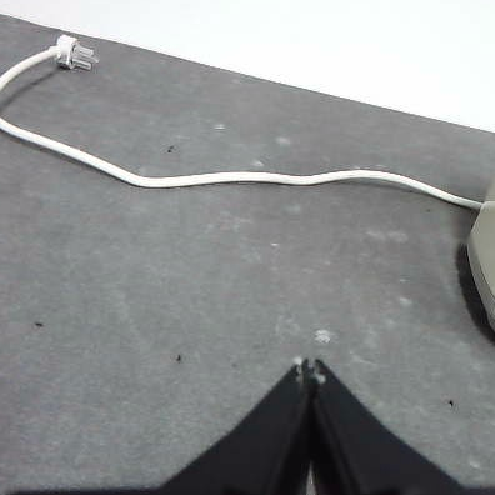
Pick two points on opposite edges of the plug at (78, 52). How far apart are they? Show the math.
Real size ≈ 3.6 cm
Endpoints: (58, 51), (93, 53)
Size in pixels = √((93 − 58)² + (53 − 51)²) = 35 px
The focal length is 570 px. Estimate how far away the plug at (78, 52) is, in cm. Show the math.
Depth = focal length × real size ÷ size in pixels = 570 × 3.6 ÷ 35 = 58.6 cm
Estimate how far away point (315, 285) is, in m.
0.382
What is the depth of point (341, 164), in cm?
56.5
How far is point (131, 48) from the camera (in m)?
0.746
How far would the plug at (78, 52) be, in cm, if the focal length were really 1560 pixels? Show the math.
Depth = focal length × real size ÷ size in pixels = 1560 × 3.6 ÷ 35 = 160.5 cm
